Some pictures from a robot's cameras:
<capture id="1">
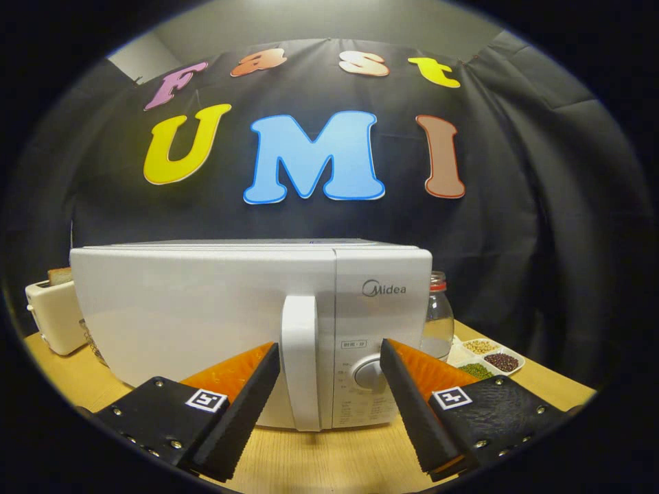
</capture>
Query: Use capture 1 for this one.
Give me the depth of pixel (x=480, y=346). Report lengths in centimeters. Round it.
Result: 33 cm
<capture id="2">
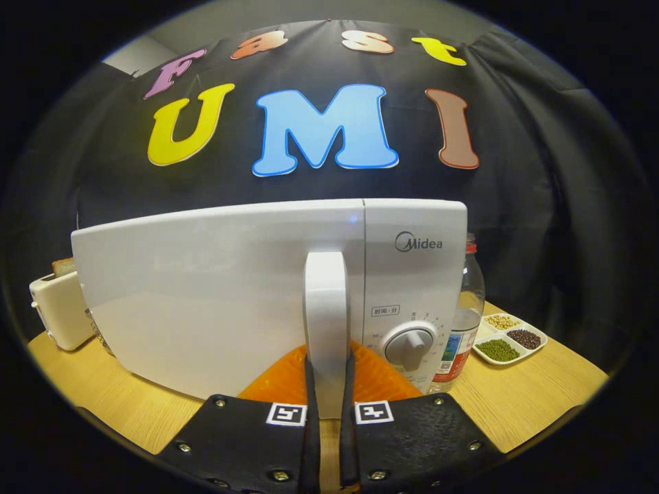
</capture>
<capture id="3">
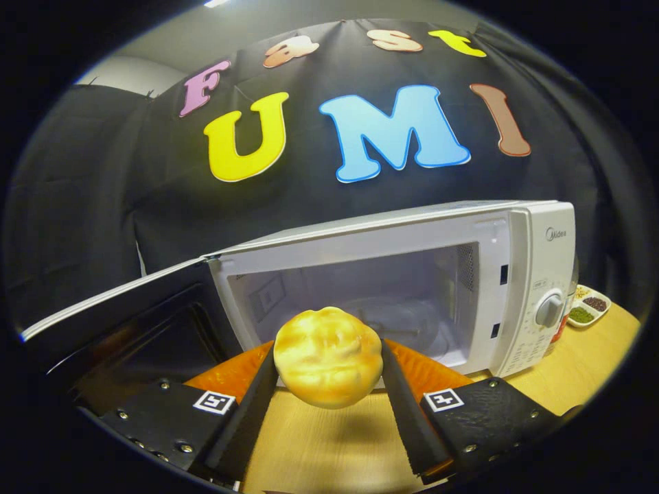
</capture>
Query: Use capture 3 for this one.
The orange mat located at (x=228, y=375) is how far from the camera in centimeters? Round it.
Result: 9 cm
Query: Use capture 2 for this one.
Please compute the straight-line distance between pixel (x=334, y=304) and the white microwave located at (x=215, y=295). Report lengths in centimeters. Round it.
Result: 8 cm
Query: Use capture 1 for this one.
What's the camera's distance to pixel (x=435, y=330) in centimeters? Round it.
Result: 20 cm
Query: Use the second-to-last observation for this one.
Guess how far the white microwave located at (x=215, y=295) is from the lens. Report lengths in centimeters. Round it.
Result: 13 cm
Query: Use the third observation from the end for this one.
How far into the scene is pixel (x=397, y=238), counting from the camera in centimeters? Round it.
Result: 54 cm
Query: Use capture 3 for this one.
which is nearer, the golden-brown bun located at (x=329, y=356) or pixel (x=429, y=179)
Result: the golden-brown bun located at (x=329, y=356)
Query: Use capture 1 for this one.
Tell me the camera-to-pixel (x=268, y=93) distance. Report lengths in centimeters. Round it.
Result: 52 cm
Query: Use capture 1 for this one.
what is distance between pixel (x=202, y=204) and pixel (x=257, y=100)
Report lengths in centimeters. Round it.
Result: 40 cm
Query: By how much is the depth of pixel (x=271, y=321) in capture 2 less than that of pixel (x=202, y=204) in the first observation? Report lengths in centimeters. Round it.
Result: 38 cm
